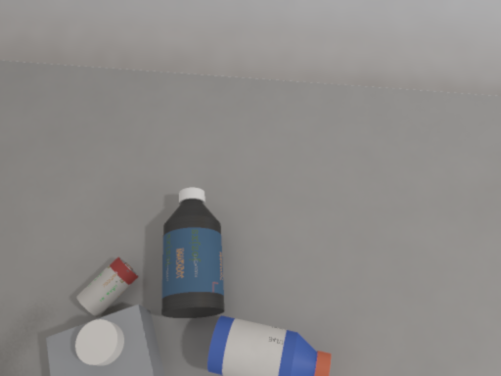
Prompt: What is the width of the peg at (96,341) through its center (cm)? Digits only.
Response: 4.2

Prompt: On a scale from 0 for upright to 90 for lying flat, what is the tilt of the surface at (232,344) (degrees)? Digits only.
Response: 88

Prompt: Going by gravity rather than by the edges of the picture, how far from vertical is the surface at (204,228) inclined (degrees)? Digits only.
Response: 56

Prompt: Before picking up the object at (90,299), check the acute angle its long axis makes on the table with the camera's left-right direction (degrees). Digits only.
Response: 47

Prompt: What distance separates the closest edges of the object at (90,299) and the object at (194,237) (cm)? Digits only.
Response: 3.6

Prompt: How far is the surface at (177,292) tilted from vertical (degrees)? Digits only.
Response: 73

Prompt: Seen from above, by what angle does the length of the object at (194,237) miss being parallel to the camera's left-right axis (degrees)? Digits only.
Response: 86

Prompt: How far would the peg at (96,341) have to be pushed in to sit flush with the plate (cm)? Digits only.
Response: 1.8

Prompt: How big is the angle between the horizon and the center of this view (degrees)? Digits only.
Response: 64

